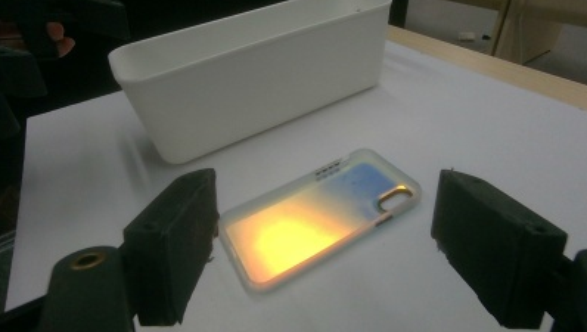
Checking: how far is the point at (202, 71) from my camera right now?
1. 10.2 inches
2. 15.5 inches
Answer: 1. 10.2 inches
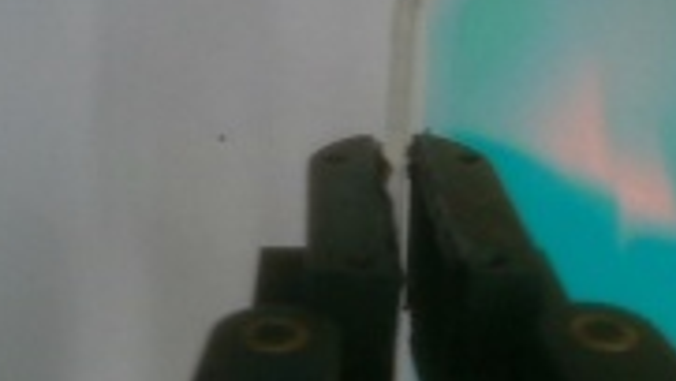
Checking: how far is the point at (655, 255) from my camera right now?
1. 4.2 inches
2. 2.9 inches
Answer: 1. 4.2 inches
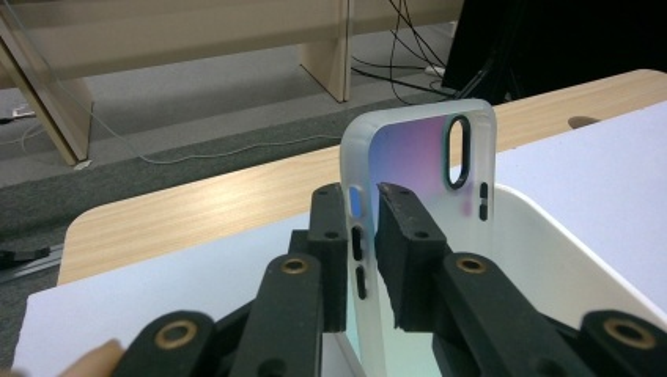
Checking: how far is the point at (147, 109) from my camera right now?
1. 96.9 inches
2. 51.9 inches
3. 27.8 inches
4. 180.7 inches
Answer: 2. 51.9 inches
